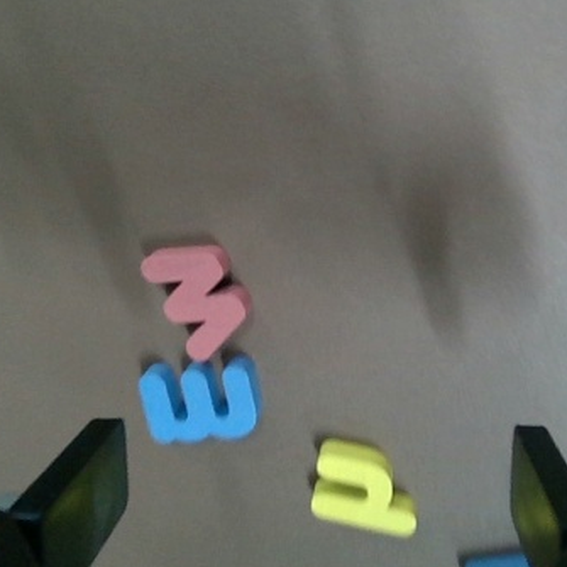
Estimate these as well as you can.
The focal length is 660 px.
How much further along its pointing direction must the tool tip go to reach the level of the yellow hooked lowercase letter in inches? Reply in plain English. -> The yellow hooked lowercase letter is 1.7 inches ahead.
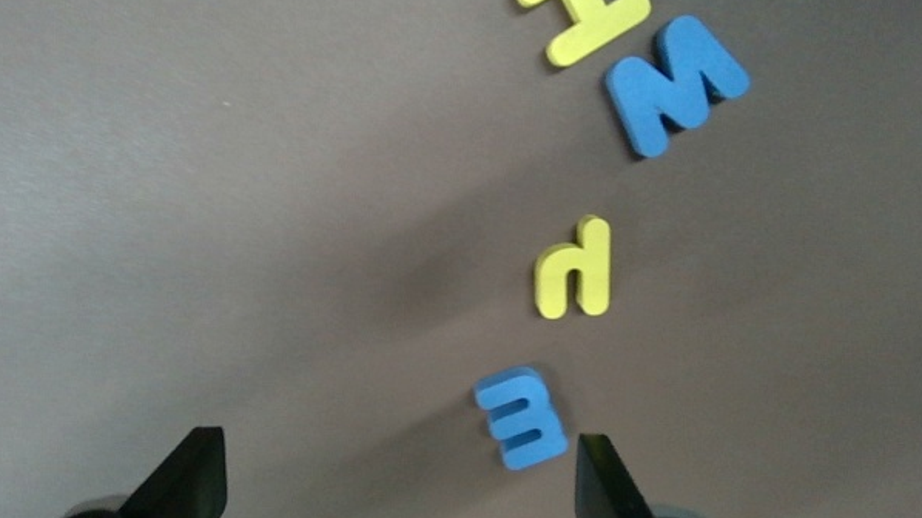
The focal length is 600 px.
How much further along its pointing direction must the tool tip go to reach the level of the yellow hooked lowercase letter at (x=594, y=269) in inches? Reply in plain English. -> The yellow hooked lowercase letter at (x=594, y=269) is 1.4 inches ahead.
